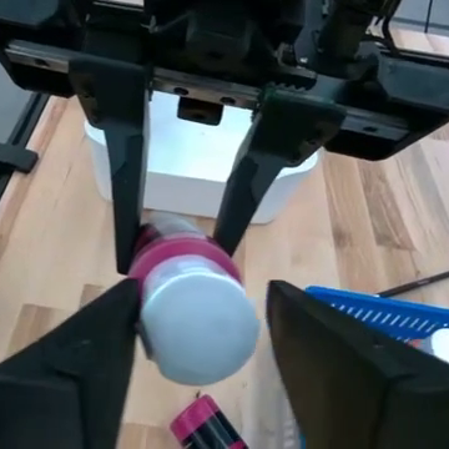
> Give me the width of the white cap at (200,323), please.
0.024 meters
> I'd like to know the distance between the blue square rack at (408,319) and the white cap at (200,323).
0.276 meters
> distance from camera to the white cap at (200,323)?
0.087 meters
